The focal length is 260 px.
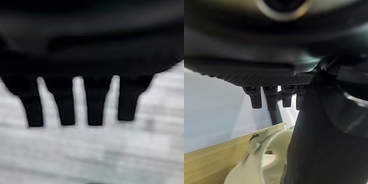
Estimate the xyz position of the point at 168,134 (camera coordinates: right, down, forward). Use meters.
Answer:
(0.165, 0.092, 0.554)

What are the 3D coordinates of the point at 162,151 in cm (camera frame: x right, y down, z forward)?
(15.0, 12.9, 54.0)

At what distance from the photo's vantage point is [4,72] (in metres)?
0.069

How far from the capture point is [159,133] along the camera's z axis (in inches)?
21.92

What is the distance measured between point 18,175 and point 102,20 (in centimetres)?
56.5

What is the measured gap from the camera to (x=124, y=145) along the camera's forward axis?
1.819 feet

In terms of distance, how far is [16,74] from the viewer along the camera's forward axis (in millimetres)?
70

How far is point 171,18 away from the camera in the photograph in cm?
5.5

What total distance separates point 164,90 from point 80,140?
222 mm

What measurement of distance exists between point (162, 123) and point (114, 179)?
0.534 ft

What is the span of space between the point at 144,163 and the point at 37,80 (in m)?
0.483

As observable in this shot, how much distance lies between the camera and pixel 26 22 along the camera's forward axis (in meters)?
0.054

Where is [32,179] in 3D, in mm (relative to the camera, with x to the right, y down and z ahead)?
(-132, 193, 548)

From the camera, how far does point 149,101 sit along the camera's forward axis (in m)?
0.588

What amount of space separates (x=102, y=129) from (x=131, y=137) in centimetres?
6.7

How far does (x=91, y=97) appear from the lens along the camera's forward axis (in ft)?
0.379

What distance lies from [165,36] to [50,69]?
0.096 ft

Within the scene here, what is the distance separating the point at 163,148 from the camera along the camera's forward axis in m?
0.542
